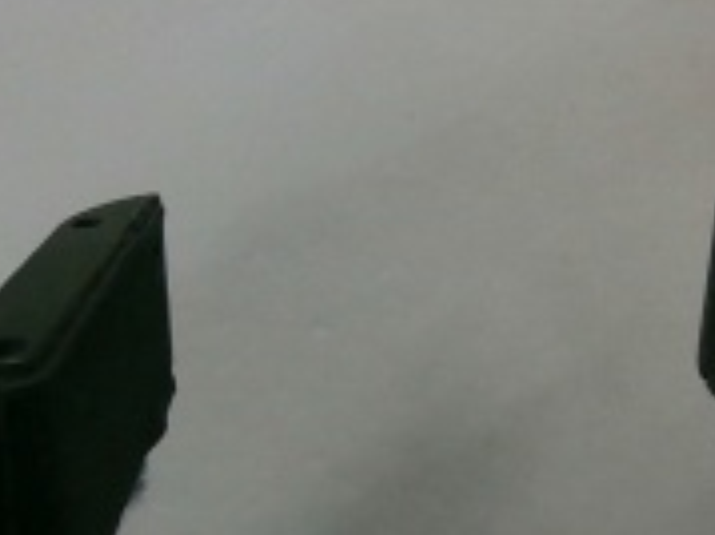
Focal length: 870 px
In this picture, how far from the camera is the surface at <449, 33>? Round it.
approx. 19 cm
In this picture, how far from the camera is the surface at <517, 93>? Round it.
approx. 18 cm
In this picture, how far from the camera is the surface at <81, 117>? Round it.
approx. 19 cm
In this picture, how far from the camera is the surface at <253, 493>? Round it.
approx. 14 cm
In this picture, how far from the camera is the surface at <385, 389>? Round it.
approx. 15 cm
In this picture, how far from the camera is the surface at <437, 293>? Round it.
approx. 16 cm
